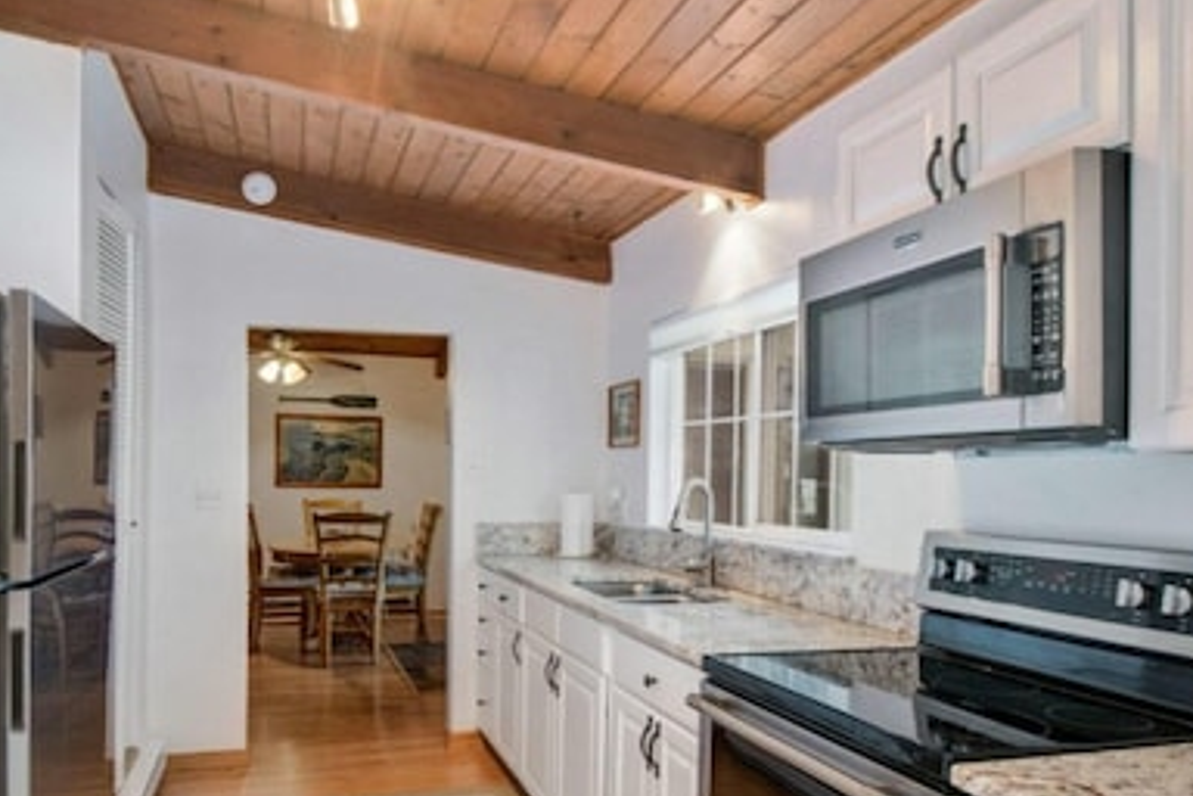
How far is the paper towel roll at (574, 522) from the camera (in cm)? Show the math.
Opposite edges: (576, 492), (576, 559)
Actual span: about 30.6 cm
Apparent span = 559 - 492 = 67 px
Focal length: about 920 px
Distance from the camera = focal length * actual span / apparent span = 920 * 30.6 / 67 = 420.2 cm
